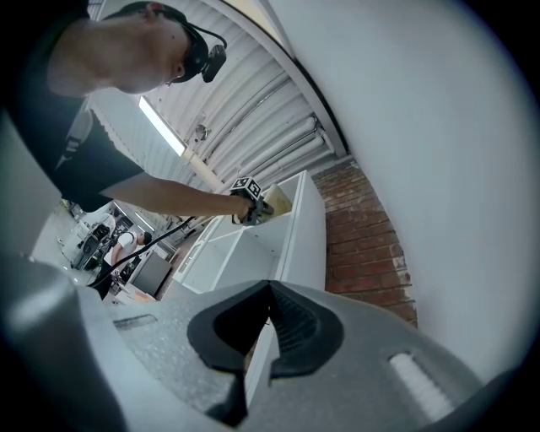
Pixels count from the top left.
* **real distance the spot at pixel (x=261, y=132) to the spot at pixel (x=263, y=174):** 0.59 m
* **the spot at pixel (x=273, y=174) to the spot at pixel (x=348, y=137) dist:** 0.84 m
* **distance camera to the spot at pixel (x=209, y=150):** 1.84 m
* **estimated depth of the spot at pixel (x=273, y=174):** 1.42 m
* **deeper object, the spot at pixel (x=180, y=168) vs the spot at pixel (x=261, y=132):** the spot at pixel (x=180, y=168)
